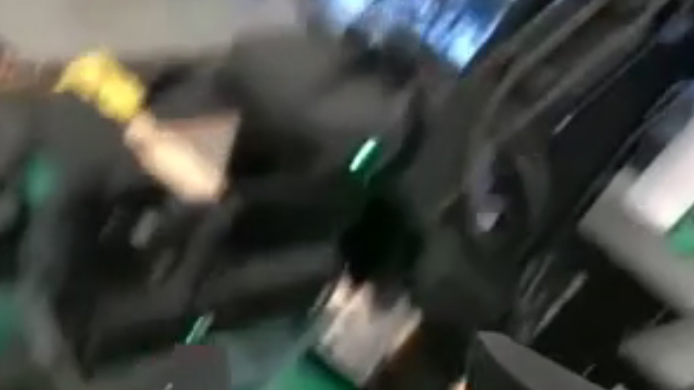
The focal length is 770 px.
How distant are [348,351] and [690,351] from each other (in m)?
0.577

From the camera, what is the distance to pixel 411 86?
289 mm

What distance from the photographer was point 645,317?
91.2cm

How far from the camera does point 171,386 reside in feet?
0.278

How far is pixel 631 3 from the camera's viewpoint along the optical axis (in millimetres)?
400

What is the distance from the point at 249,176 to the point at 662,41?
0.252m

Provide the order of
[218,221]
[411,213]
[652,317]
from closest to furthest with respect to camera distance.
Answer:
[218,221]
[411,213]
[652,317]

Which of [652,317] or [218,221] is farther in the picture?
[652,317]

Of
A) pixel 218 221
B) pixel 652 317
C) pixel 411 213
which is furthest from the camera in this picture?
pixel 652 317

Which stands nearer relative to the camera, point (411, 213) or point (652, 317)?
point (411, 213)

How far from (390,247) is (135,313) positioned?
13.3 centimetres

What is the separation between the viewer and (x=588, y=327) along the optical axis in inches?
36.70

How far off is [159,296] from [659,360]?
2.542 feet

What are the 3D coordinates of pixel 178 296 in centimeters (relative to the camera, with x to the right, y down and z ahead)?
(-6.2, 3.7, 27.5)

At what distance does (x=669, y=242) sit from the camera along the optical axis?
3.567ft

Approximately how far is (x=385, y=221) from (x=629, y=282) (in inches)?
25.28

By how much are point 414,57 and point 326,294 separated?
10.7 centimetres

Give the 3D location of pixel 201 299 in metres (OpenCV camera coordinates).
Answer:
(-0.055, 0.039, 0.283)

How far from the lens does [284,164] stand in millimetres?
290

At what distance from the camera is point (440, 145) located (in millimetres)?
360

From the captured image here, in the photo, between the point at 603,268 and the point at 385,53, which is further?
the point at 603,268

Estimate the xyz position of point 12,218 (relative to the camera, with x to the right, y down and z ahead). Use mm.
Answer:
(-132, 9, 290)

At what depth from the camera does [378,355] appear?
62.7 centimetres
